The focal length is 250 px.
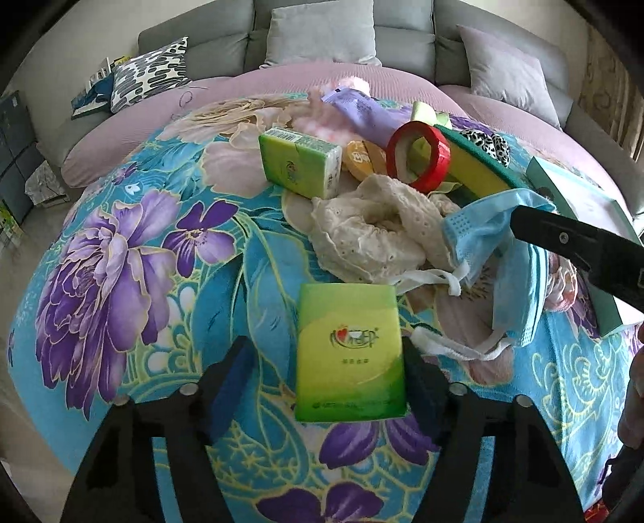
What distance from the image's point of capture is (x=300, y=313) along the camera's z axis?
0.11 m

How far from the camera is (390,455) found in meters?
0.09

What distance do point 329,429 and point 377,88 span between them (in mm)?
564

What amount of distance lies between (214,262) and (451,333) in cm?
15.0

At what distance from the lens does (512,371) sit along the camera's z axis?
104mm

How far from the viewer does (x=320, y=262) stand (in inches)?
5.83

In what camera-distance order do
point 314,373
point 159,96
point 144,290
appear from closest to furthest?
point 314,373, point 144,290, point 159,96

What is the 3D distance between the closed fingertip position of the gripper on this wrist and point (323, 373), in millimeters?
36

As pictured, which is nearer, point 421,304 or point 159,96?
point 421,304

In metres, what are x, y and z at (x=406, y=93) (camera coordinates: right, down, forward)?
(0.180, -0.388, 0.391)

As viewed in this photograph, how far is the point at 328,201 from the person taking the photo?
16.0 cm

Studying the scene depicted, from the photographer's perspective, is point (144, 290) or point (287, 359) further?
point (144, 290)

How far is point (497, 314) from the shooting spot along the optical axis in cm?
11.3

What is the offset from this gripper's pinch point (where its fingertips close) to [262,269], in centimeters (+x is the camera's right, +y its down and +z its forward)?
(-3.6, -3.9, 1.7)

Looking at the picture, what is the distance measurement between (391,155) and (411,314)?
4.84 inches

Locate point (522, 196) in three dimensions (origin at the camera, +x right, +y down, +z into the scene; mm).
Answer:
(112, -45, 99)

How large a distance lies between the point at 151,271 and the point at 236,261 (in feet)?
0.22

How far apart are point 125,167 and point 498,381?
0.45m

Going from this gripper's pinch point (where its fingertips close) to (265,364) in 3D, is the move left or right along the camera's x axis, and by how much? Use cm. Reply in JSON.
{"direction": "left", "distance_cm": 2.7}

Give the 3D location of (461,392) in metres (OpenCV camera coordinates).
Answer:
(0.050, 0.041, 0.070)

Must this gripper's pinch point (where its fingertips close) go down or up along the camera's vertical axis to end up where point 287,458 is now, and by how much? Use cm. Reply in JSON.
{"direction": "down", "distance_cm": 4.8}

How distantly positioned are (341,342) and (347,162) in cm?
14.2

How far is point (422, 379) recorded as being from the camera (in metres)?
0.08

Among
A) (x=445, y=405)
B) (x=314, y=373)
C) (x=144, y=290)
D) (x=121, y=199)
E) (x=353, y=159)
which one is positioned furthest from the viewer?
(x=121, y=199)

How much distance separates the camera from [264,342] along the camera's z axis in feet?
0.40

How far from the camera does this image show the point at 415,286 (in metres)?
0.13
